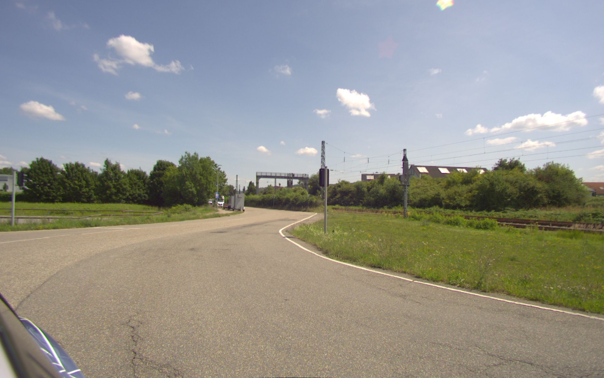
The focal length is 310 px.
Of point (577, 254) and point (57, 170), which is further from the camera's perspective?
point (57, 170)

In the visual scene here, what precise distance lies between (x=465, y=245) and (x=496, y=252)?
67.0 inches

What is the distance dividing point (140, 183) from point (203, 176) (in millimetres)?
29878

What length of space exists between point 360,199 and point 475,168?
2643 cm

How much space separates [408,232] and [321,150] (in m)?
32.3

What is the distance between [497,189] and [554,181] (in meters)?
8.44

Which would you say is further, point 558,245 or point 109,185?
point 109,185

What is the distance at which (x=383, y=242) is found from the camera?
1105 cm

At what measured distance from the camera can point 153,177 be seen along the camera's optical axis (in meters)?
70.3

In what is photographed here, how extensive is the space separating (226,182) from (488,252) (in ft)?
204

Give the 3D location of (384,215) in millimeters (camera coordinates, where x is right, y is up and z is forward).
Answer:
(9672, -3017, 34885)

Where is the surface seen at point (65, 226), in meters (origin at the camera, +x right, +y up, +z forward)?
(-12.78, -2.04, 17.33)

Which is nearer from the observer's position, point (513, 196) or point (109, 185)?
point (513, 196)

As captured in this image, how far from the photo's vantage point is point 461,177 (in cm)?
5441

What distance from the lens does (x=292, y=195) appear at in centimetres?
5396

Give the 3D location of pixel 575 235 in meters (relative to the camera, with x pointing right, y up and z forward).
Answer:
(15.90, -2.65, 17.92)

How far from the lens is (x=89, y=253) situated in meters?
8.14

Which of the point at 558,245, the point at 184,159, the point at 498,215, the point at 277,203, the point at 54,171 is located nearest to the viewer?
the point at 558,245

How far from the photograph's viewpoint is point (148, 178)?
70.1 metres

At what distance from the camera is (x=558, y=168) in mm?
46631

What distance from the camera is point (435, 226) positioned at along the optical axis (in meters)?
23.6

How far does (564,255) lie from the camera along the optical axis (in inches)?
381

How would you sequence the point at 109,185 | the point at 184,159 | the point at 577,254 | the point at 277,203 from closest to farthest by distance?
the point at 577,254 < the point at 184,159 < the point at 277,203 < the point at 109,185
